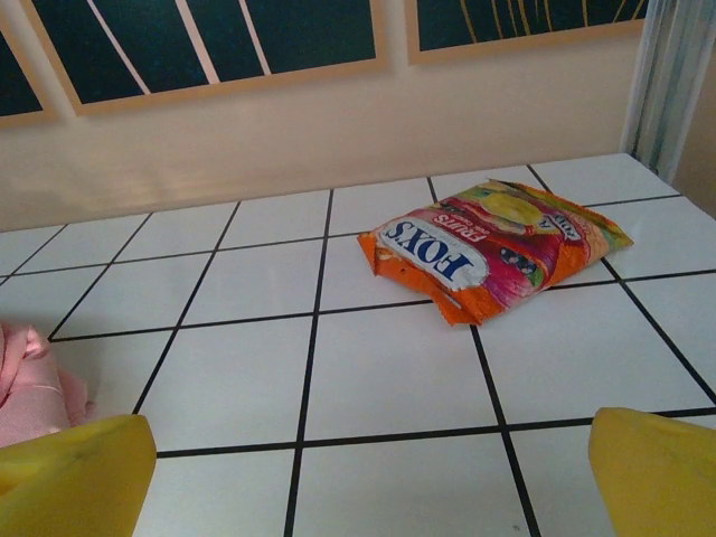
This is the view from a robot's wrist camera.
Sideways move to line up with the snack pack at (493, 247), please.

right 8.2 cm

I need the approach-axis distance from the fingertips to the snack pack at (493, 247).

about 18.6 cm

